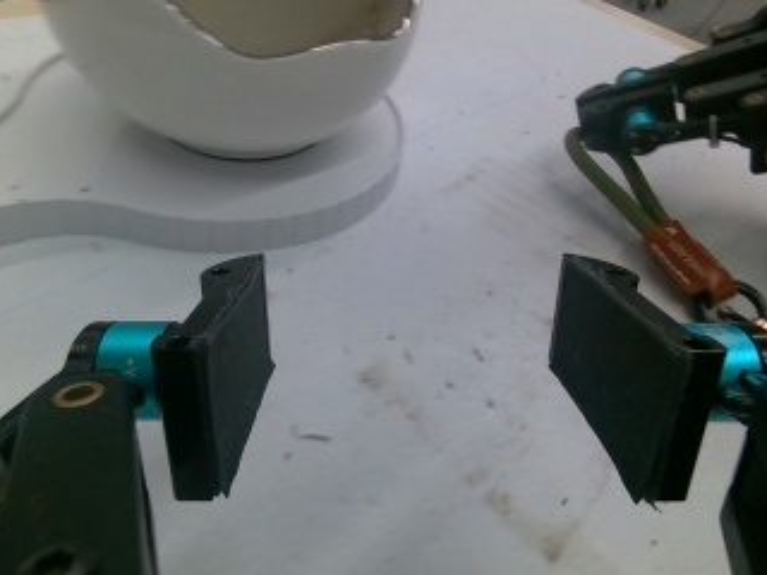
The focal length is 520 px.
Query: The orange tag — how wide is it in reality?
Result: 18 millimetres
Query: Could you estimate how far the orange tag is from the camera?
1. 216 millimetres 2. 107 millimetres
Result: 1.
Query: what length is the orange tag
1. 40 millimetres 2. 87 millimetres
Result: 1.
